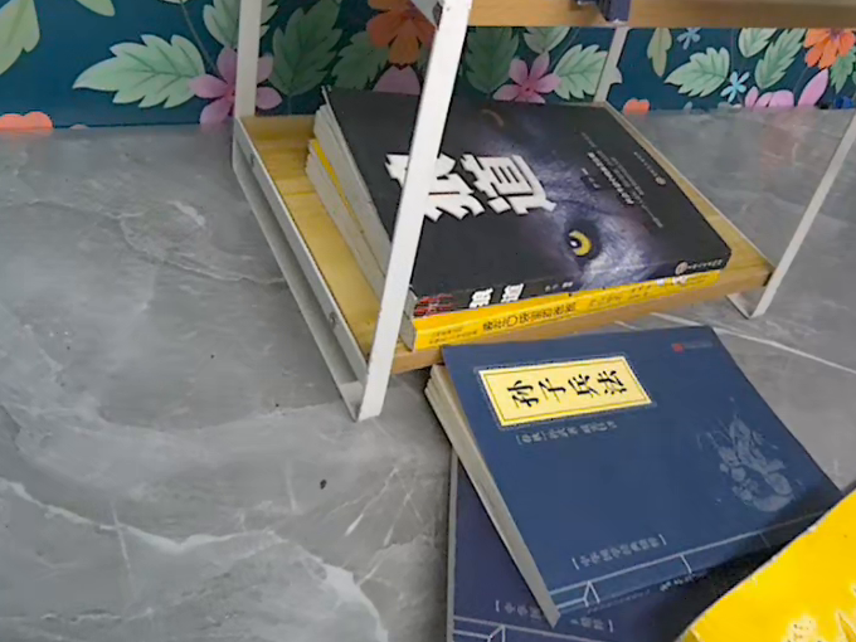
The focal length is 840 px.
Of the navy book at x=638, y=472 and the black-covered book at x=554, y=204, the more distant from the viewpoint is the black-covered book.
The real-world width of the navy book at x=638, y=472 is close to 12.9cm.
